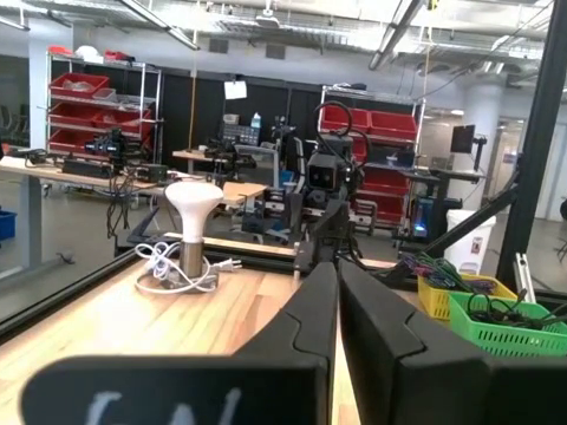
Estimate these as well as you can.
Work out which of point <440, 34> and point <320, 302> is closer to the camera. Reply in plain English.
Point <320, 302> is in front.

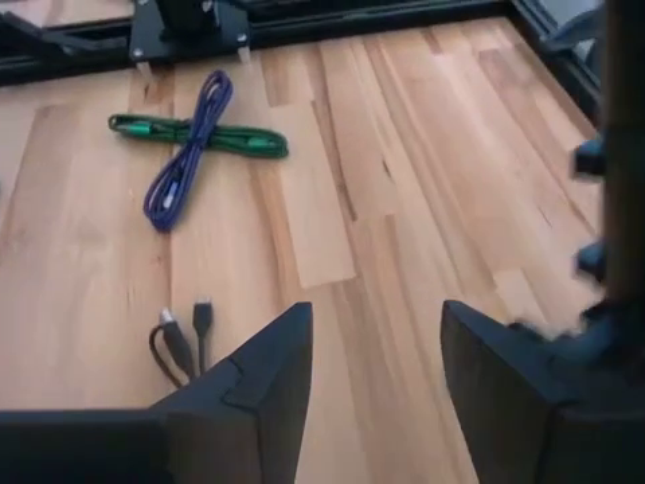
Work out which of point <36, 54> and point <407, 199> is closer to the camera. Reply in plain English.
Point <407, 199> is in front.

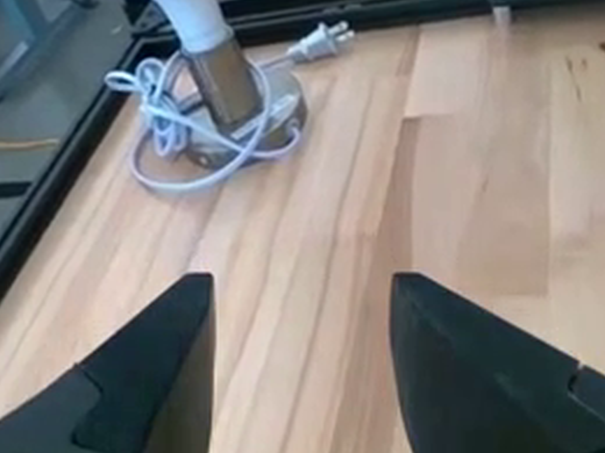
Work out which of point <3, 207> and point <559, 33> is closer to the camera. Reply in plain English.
Point <559, 33> is in front.

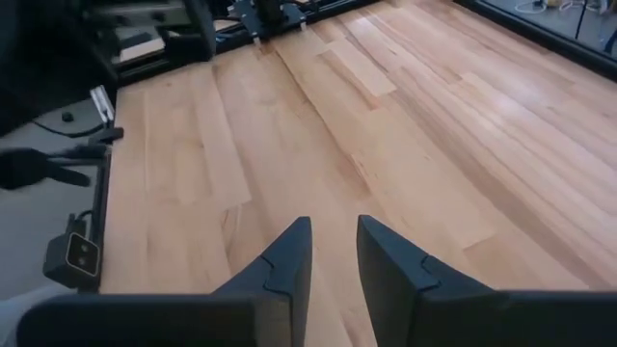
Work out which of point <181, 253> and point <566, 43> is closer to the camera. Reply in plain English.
Point <181, 253> is in front.

